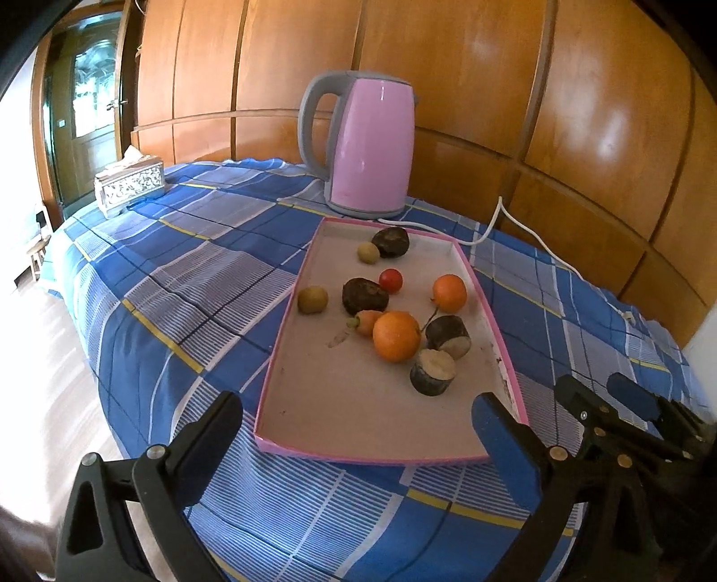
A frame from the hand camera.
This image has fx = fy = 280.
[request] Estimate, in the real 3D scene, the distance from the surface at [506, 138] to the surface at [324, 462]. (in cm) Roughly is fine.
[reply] Roughly 60 centimeters
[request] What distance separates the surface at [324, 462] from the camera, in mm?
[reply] Roughly 163 millimeters
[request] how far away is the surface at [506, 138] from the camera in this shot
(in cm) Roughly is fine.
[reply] Roughly 41 centimeters
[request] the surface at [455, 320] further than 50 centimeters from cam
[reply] No
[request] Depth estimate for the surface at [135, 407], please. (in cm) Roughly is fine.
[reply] Roughly 19 centimeters
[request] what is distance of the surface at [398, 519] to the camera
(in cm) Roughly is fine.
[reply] Roughly 14 centimeters
